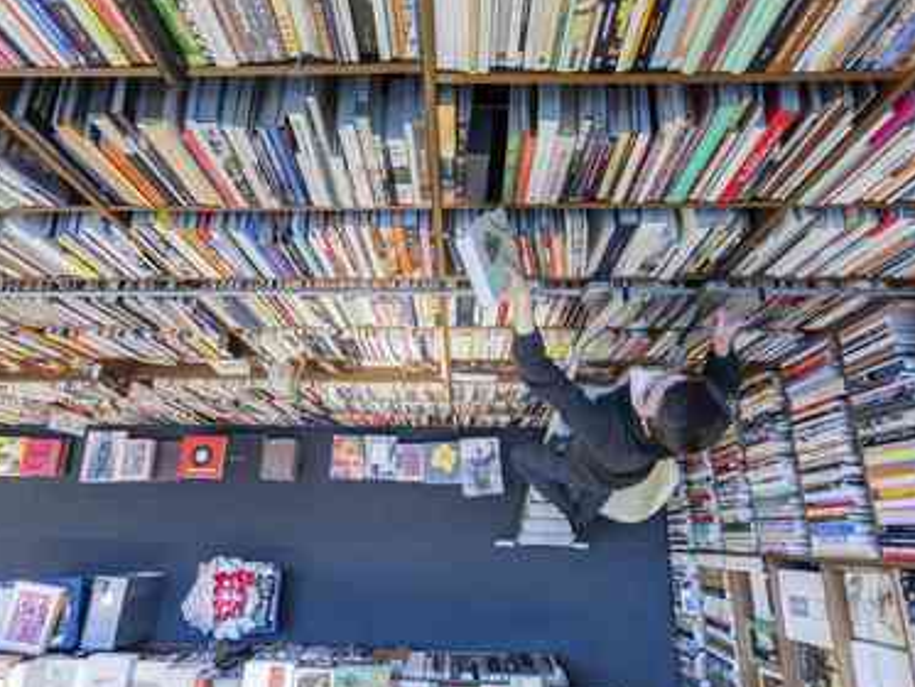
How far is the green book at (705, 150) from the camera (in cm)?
102.0
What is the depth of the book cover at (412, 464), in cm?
340.2
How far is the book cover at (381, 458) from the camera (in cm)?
342.4
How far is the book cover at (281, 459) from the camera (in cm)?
339.5
